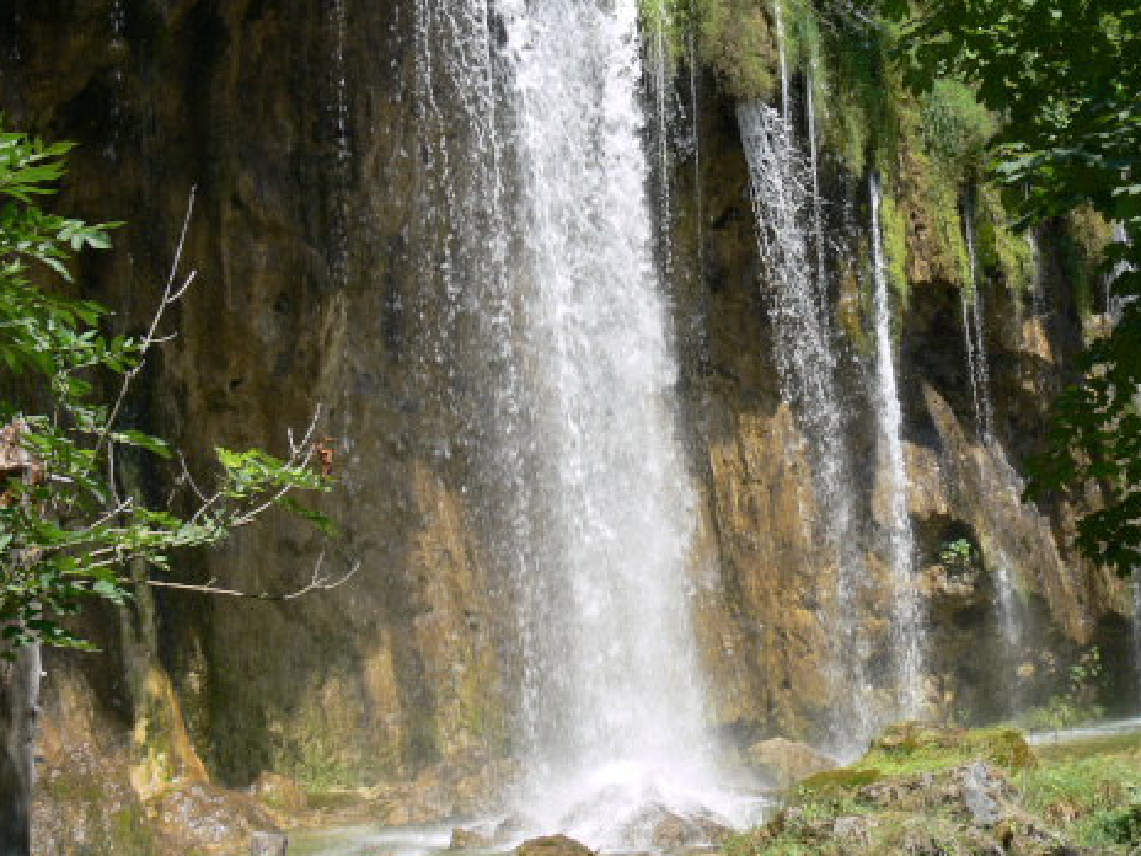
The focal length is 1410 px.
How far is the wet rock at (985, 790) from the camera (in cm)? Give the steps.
Endpoints: (983, 762), (983, 826)
Physical size ≈ 35.1 cm
Apparent size = 826 − 762 = 64 px
Depth = focal length × physical size / apparent size = 1410 × 35.1 / 64 = 773.3 cm
